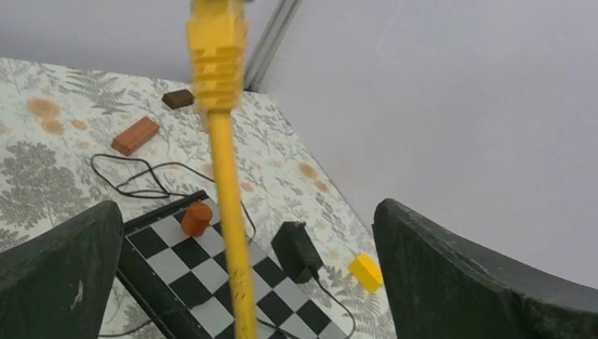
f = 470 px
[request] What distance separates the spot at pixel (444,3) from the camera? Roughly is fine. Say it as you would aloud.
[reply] Seventy centimetres.
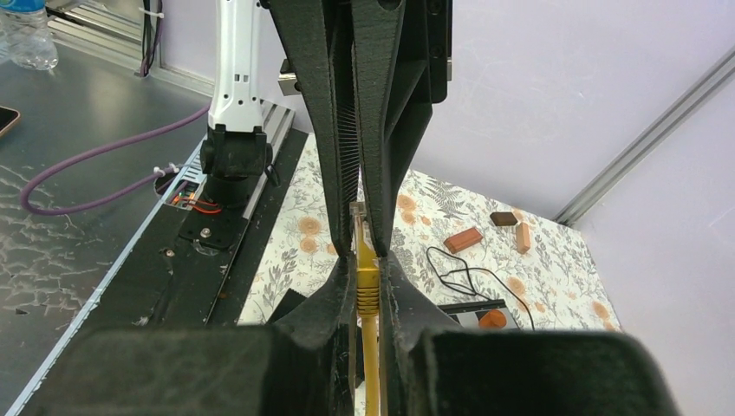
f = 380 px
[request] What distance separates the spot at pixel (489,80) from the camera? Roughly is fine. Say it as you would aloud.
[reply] Seventy-four centimetres.
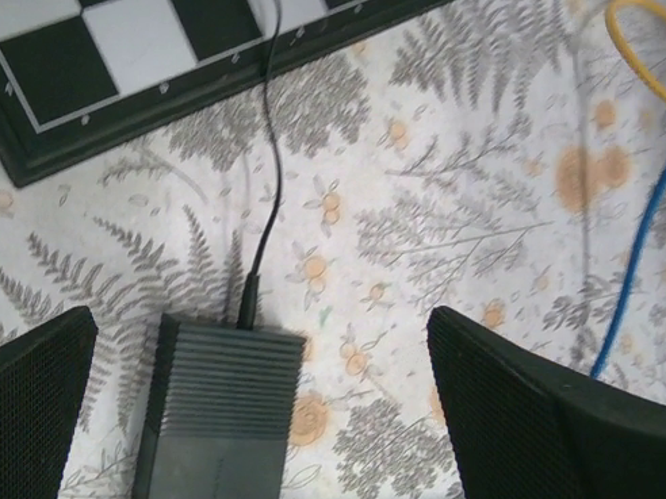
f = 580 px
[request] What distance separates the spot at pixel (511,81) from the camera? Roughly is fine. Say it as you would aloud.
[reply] Thirty-nine centimetres.
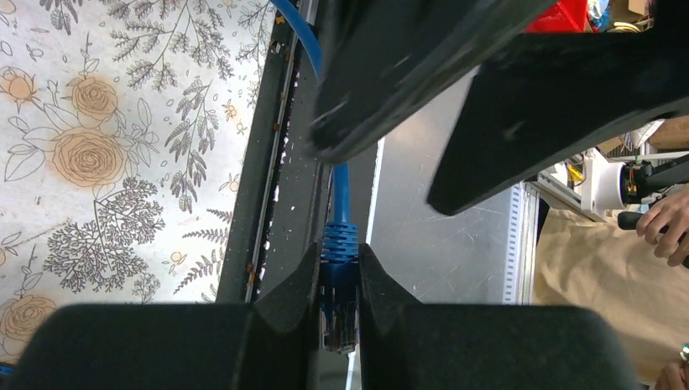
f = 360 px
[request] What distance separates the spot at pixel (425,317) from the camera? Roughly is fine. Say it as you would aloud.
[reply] Four centimetres.
